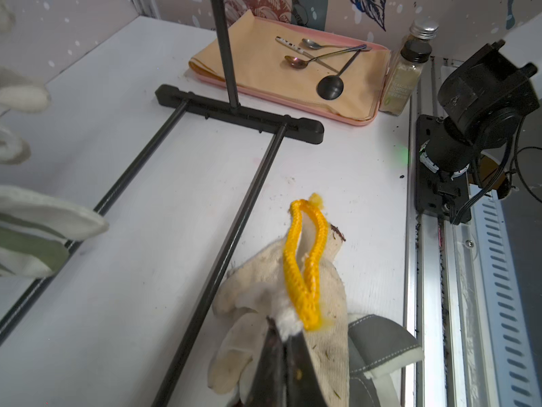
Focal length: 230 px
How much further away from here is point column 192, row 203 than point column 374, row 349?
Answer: 12 centimeters
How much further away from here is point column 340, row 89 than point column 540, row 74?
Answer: 23 centimeters
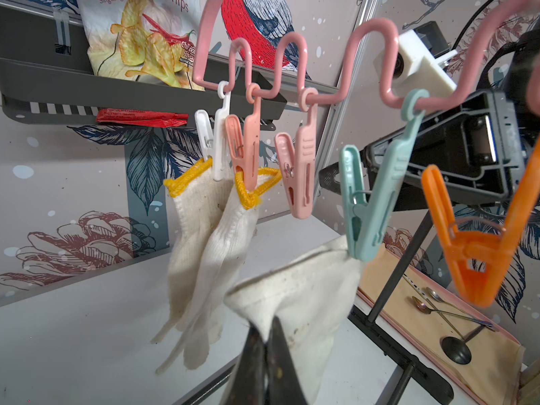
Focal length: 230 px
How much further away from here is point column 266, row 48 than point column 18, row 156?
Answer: 21 centimeters
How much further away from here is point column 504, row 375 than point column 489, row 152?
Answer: 35 centimeters
